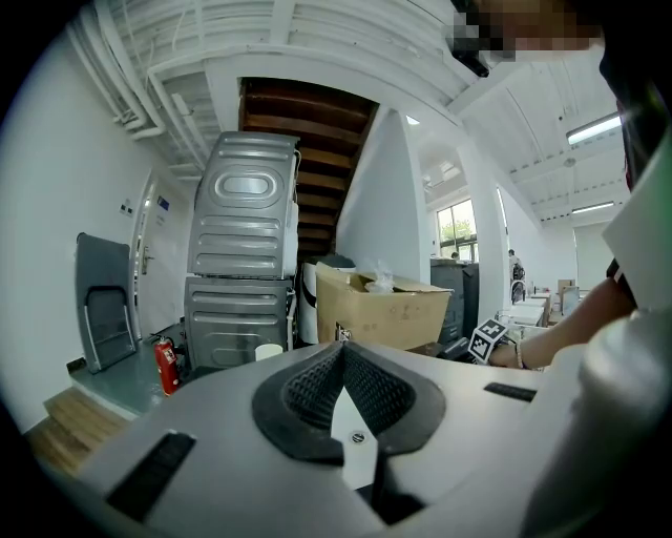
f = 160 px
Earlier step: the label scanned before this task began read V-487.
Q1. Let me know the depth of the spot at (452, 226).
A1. 189.5 inches.

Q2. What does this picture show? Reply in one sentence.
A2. A fisheye view over a gripper shows a white-walled room with stacked grey metal panels, an open cardboard box, a staircase, a red fire extinguisher and a person's arm at the right.

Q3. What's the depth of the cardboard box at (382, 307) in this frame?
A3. 22.5 inches.

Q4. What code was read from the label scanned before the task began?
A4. V-487

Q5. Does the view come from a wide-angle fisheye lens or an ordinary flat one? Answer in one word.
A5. Fisheye

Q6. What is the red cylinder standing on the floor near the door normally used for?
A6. It is used to put out small fires.

